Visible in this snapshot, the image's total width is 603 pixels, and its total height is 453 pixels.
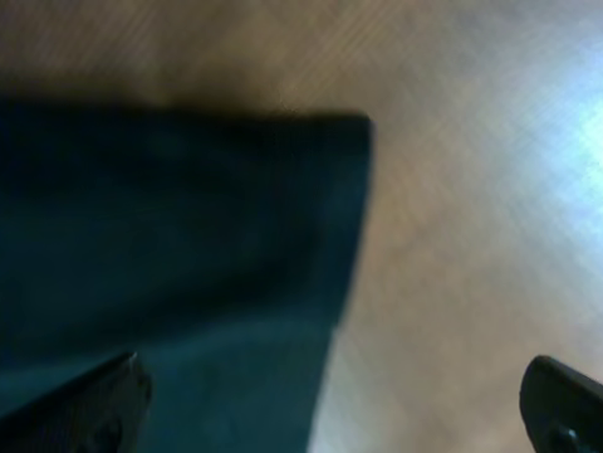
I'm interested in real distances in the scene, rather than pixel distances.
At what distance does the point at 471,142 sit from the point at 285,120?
0.074m

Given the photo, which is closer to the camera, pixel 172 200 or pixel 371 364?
pixel 172 200

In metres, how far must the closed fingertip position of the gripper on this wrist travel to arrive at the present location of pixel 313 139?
0.098

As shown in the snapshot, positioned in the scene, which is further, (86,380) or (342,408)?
(342,408)

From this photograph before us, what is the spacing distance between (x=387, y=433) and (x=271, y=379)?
75 mm

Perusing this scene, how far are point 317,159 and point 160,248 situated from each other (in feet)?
0.284

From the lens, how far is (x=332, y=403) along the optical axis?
22.6 centimetres

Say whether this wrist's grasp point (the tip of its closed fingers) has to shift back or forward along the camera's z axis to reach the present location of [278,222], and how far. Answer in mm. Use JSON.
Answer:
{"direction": "forward", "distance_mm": 87}

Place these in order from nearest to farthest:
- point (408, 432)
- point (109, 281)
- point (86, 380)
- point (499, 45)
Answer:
point (86, 380)
point (499, 45)
point (109, 281)
point (408, 432)

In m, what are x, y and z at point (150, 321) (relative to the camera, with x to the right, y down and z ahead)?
(-0.077, 0.049, 0.216)

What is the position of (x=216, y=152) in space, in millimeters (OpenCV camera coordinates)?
(-35, -30, 171)

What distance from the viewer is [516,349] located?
0.639 ft

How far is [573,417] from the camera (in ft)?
0.237

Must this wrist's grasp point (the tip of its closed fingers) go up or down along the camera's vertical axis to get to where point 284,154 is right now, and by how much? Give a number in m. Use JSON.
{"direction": "up", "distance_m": 0.064}

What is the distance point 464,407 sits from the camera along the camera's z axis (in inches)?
8.49

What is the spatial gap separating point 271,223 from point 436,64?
9.3 centimetres

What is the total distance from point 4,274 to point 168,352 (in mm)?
89

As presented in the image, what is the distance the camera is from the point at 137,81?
163mm

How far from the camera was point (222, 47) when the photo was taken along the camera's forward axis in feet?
0.500

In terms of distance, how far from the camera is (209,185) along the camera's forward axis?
178mm

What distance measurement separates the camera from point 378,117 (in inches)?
6.14

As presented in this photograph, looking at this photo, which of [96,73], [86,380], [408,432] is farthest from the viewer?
[408,432]

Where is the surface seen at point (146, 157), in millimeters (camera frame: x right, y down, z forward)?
(-65, -29, 176)

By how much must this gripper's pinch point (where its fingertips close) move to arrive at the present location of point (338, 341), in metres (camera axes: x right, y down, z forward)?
(0.012, 0.024, 0.112)

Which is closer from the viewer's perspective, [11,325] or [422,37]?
[422,37]

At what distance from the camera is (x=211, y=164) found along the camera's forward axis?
0.174 metres

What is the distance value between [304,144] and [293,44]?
0.121 feet
